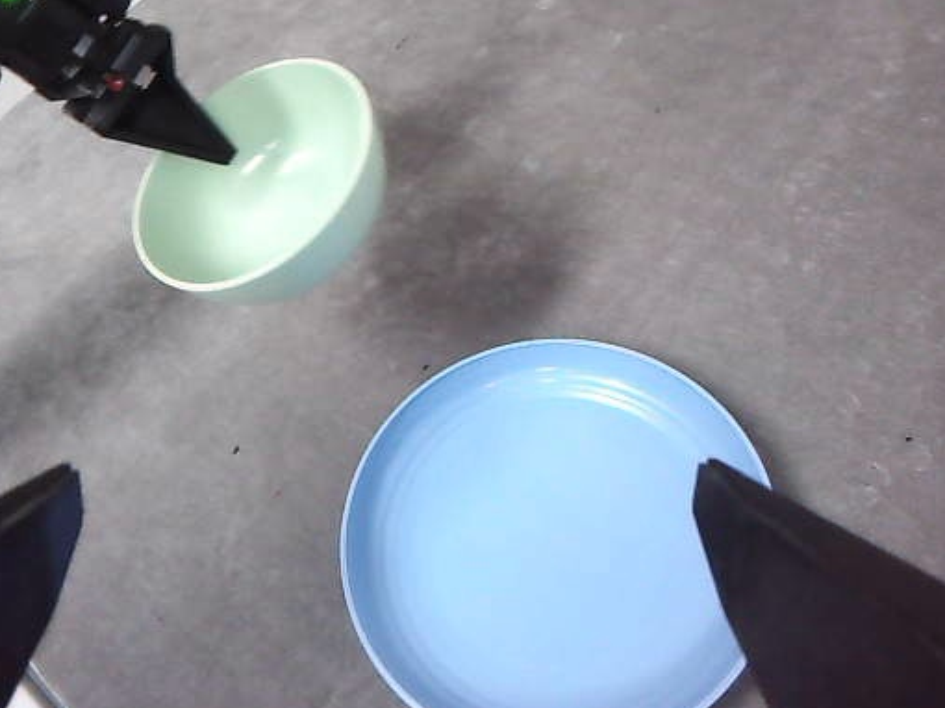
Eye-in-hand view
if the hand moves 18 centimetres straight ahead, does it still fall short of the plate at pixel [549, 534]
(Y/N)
Y
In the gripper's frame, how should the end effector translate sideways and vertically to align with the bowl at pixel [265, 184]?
0.069 metres left and 0.045 metres down
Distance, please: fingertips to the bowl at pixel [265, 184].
0.371 metres
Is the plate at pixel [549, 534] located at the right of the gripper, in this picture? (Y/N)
Y
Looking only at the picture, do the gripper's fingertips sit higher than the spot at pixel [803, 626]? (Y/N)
Y
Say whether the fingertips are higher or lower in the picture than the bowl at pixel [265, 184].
lower
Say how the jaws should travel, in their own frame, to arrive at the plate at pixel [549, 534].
0.077 metres right, 0.183 metres down and 0.227 metres forward
